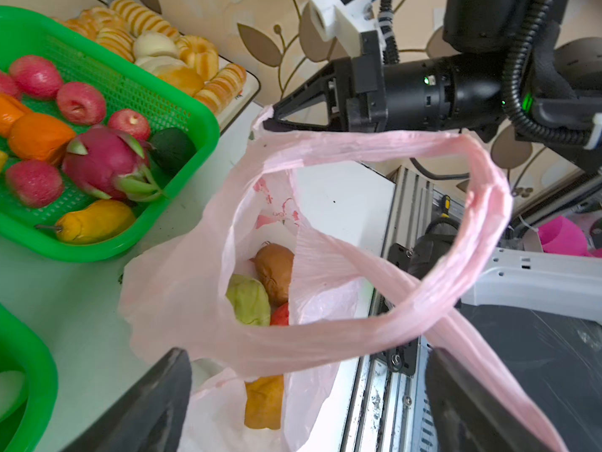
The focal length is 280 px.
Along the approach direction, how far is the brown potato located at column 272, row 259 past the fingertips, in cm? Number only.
25.5
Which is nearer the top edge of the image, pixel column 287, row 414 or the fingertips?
the fingertips
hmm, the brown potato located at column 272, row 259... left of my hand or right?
left
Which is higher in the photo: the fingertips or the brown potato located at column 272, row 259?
the brown potato located at column 272, row 259
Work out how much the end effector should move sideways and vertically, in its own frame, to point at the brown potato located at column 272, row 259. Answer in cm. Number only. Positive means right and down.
[-4.7, 15.1]
